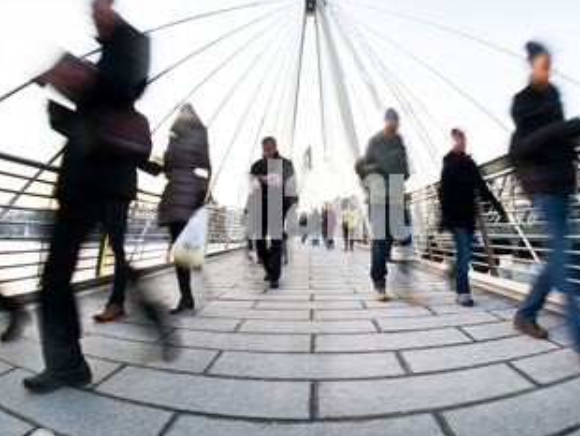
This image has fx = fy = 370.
**Question:** How far away from the viewer does the white plastic bag located at x=193, y=242 sit?
**Answer:** 2.59 meters

**Question:** How far away from the viewer does the person's shoe located at x=55, y=382 sit?
**Answer:** 1.77 meters

**Question:** How far away from the viewer does the woman holding bag located at x=186, y=188 sit?
**Answer:** 2.61 meters

**Question:** How far away from the viewer does the dark trousers located at x=60, y=285 sit?
**Answer:** 1.81 meters

**Question:** How far away from the viewer does the surface at x=55, y=270 sit?
**Answer:** 1.80 meters

**Question:** How far away from the viewer does the surface at x=189, y=223 sit?
**Answer:** 2.63 meters

